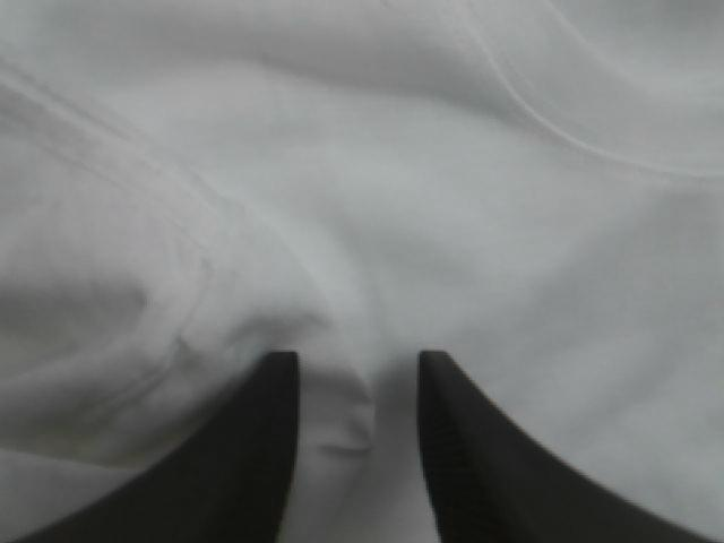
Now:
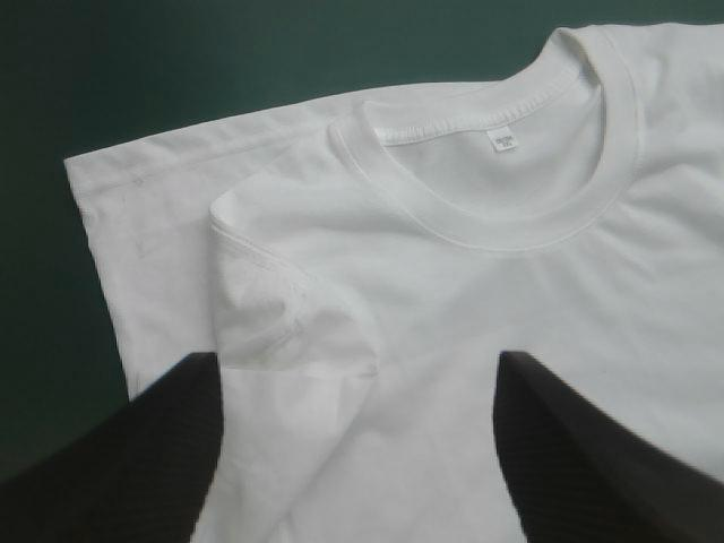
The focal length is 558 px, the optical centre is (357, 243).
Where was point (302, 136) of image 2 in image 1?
out of view
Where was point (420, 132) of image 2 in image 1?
out of view
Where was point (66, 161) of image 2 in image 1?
out of view
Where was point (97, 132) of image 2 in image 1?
out of view
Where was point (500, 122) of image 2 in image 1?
out of view
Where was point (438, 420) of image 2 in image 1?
hidden
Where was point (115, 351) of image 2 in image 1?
out of view
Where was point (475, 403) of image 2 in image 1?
hidden
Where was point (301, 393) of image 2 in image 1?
hidden
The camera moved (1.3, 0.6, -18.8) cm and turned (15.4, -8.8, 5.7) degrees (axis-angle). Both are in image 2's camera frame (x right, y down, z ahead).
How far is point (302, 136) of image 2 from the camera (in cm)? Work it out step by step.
In image 1: out of view, so can't triangulate
Depth ≈ 33.5 cm
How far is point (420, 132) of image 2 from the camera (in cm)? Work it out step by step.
In image 1: out of view, so can't triangulate
Depth ≈ 34.0 cm
